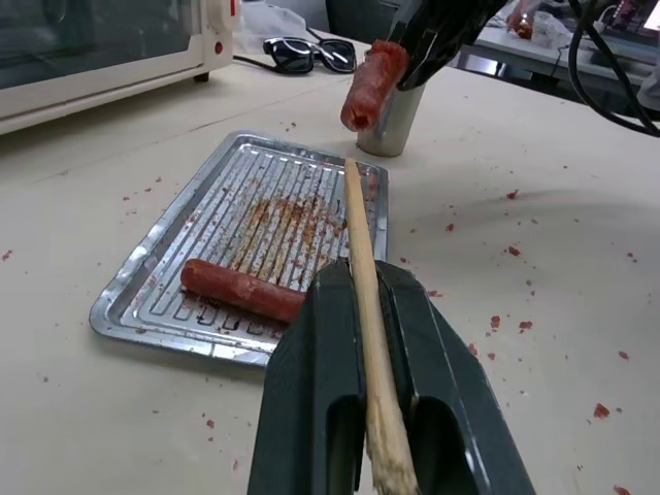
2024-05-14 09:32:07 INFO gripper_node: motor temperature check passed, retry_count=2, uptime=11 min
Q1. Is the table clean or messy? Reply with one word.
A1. Messy

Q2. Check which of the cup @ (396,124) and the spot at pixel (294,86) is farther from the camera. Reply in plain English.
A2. Looks like the spot at pixel (294,86).

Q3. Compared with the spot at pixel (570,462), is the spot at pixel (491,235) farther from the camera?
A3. yes

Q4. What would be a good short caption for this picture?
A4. Robot grippers preparing food

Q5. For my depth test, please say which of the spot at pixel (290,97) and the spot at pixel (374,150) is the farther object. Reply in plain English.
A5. I think the spot at pixel (290,97).

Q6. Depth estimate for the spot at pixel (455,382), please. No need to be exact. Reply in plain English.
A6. Around 6 centimeters.

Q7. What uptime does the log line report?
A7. 11 min

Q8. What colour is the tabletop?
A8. The tabletop is off-white.

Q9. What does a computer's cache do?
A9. A cache keeps frequently used data close at hand so it can be accessed faster.

